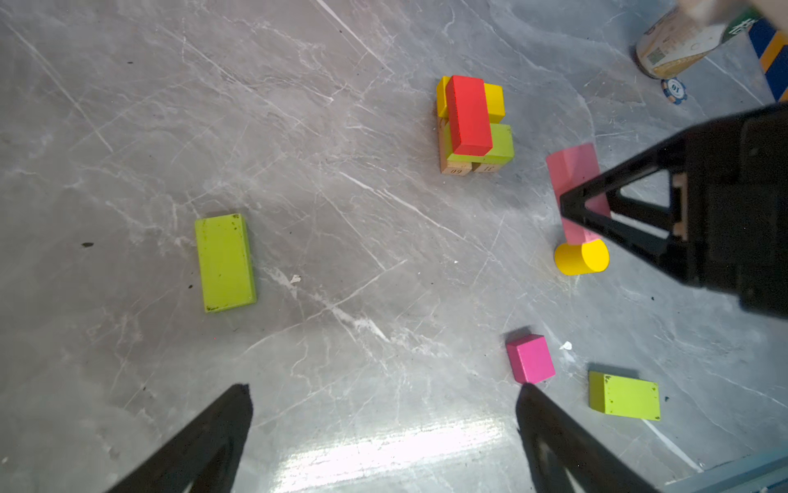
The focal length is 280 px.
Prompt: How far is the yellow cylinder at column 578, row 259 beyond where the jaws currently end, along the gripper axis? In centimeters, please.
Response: About 15.0 cm.

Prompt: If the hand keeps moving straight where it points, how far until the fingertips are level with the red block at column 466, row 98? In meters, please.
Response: About 0.192 m.

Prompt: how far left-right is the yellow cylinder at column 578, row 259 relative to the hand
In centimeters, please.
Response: Right 17.6 cm.

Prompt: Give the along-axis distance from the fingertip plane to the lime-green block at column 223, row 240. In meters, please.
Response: About 0.114 m.

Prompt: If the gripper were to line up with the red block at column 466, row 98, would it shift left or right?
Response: Right.

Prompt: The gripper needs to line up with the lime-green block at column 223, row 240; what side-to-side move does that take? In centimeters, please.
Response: Left 11.1 cm.

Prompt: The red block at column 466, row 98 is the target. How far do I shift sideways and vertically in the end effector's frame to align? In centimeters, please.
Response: Right 7.1 cm; up 8.4 cm.

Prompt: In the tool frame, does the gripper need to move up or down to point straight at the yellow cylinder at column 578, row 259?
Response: Down.

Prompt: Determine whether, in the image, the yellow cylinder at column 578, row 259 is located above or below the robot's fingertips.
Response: Above.

